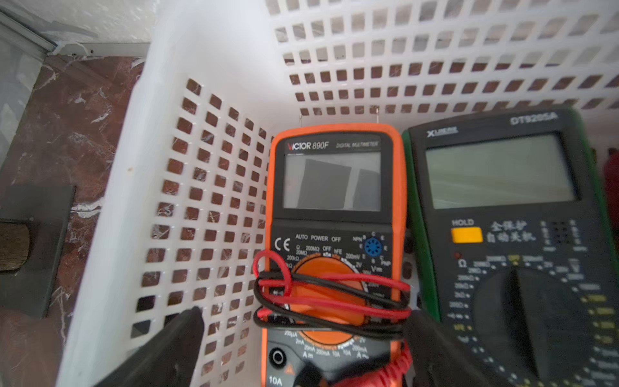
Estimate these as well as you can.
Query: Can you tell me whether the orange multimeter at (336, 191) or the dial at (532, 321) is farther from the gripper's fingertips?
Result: the dial
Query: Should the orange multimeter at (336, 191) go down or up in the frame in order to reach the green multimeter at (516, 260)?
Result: down
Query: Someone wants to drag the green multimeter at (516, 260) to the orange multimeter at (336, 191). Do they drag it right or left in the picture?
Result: left
